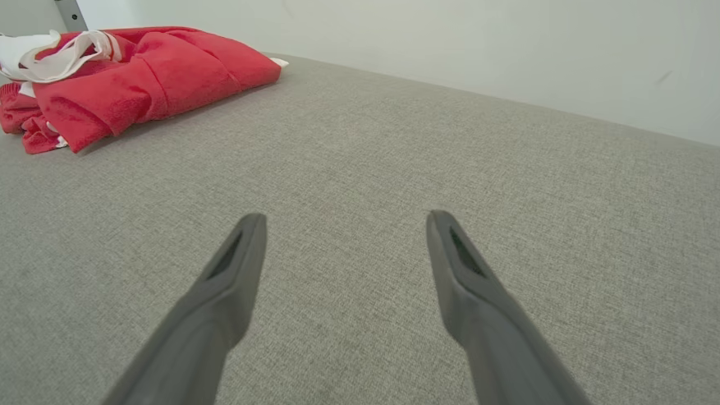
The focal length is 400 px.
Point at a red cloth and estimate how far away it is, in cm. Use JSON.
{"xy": [182, 68], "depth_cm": 36.1}
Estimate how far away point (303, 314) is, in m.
0.199
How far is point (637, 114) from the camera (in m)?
0.489
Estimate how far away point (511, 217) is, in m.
0.235
